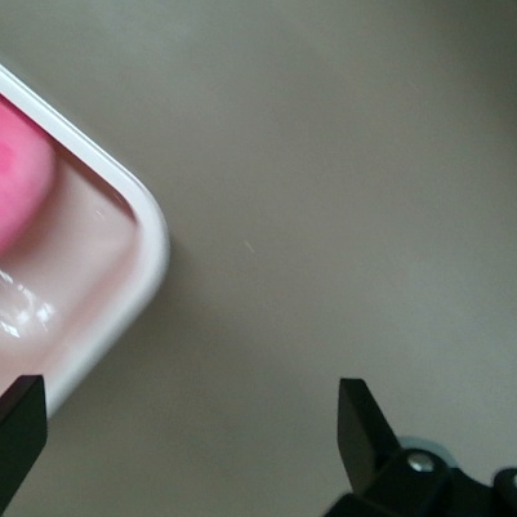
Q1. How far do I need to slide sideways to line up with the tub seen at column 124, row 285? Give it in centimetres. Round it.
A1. 6 cm left, approximately.

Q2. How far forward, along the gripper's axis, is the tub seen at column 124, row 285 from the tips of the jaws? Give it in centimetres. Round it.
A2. I'd say 18 cm.

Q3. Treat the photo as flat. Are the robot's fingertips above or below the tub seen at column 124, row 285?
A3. In the photo, the robot's fingertips are below the tub seen at column 124, row 285.

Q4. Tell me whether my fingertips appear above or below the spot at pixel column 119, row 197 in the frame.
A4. In the frame, the fingertips are below the spot at pixel column 119, row 197.

